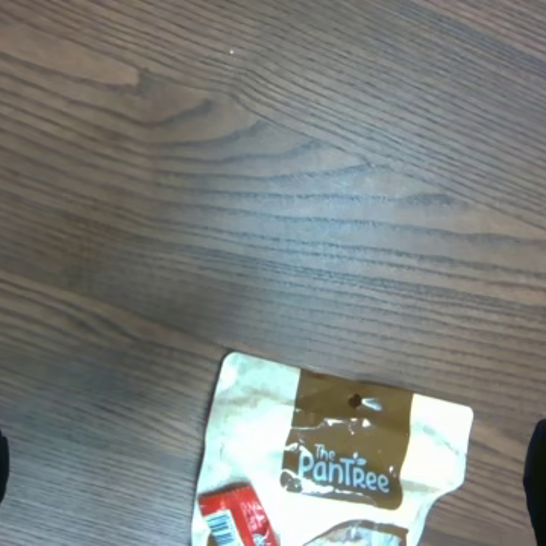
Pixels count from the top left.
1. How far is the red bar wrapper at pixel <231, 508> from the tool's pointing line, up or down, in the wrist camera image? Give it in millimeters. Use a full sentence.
On the wrist cam picture, the red bar wrapper at pixel <231, 508> is away from where the fingers aim, vertically, by 174 millimeters down.
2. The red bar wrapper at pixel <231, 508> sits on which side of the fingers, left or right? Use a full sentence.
Aligning the TCP with the red bar wrapper at pixel <231, 508> requires a shift to the left.
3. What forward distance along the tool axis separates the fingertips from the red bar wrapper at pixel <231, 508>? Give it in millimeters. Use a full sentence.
The along-axis distance from the fingertips to the red bar wrapper at pixel <231, 508> works out to 124 millimeters.
